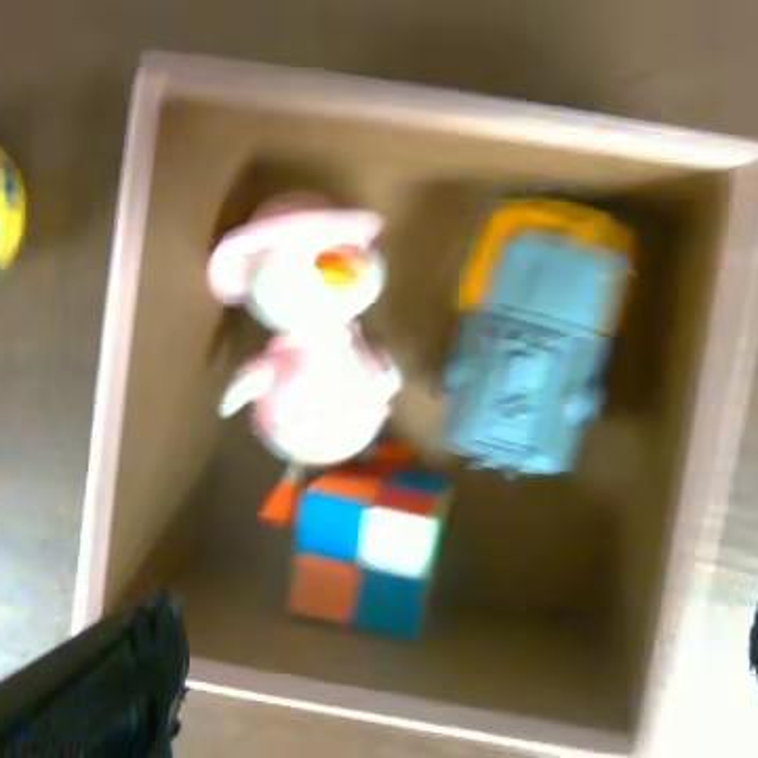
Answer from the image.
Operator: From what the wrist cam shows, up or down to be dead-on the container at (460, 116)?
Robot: up
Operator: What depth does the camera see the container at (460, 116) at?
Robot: ~0.200 m
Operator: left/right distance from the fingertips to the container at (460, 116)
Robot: 0.001 m right
